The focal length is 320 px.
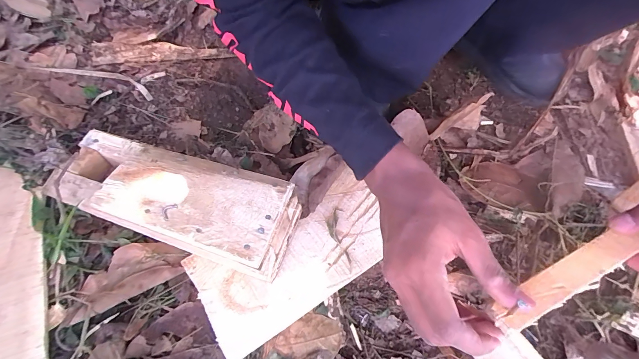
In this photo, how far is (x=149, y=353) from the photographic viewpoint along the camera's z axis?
0.313 meters

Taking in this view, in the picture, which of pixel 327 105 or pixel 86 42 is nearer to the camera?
pixel 327 105

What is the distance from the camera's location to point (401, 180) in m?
0.254

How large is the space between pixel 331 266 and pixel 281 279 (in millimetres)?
56

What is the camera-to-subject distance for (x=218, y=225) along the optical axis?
0.987 ft

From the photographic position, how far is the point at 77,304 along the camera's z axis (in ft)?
1.061

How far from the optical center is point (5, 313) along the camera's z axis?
308 millimetres

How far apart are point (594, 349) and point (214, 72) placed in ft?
1.755

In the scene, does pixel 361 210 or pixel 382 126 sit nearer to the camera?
pixel 382 126

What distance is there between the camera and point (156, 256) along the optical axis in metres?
0.354

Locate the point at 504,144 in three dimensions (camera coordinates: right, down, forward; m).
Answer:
(0.263, -0.050, 0.456)

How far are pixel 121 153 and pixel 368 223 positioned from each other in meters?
0.294

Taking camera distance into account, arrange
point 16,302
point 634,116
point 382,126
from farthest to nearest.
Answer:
1. point 634,116
2. point 16,302
3. point 382,126

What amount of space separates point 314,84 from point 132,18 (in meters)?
0.446

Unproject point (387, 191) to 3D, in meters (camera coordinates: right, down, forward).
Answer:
(0.057, 0.010, 0.268)

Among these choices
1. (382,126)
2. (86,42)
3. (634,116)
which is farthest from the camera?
(86,42)

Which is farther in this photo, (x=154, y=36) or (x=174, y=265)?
(x=154, y=36)

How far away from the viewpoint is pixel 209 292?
0.339 m

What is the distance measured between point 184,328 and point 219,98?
31.6cm

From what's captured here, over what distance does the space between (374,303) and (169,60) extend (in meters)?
0.466

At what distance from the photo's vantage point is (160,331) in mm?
324

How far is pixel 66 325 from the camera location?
31.2 cm

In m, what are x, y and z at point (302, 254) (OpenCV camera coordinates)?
(-0.019, 0.084, 0.360)
